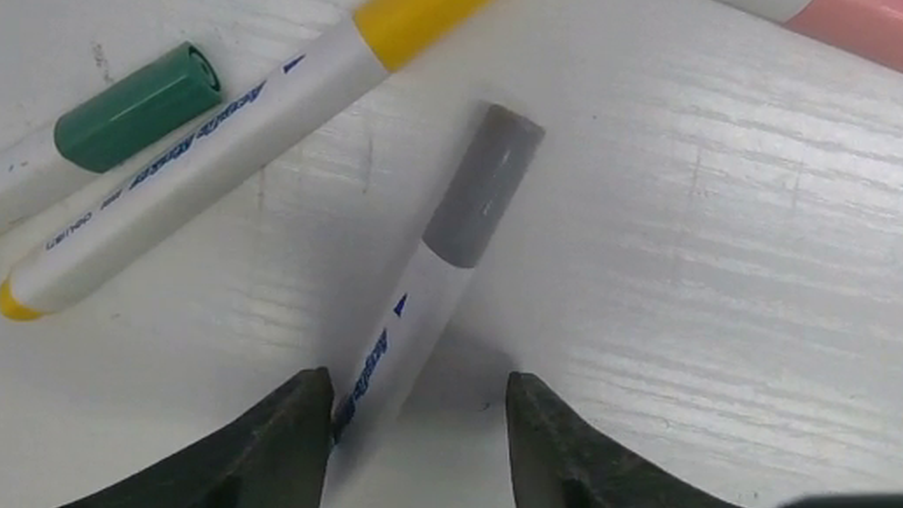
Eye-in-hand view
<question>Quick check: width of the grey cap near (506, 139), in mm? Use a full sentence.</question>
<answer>A gripper closing on the grey cap near (506, 139) needs an opening of about 12 mm.</answer>
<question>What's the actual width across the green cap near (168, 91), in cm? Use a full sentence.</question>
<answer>Measured across, the green cap near (168, 91) comes to 1.2 cm.</answer>
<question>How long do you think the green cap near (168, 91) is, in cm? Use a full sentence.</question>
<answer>Along its longest axis, the green cap near (168, 91) measures 3.3 cm.</answer>
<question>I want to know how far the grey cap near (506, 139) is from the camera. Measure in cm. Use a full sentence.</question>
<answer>Looking through the camera, the grey cap near (506, 139) is about 13.2 cm away.</answer>
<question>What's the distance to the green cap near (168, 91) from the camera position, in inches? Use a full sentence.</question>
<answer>Along the camera's viewing axis, the green cap near (168, 91) is 4.9 in out.</answer>
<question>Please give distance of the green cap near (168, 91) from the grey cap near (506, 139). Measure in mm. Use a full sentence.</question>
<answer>Between the green cap near (168, 91) and the grey cap near (506, 139), the distance is 63 mm.</answer>
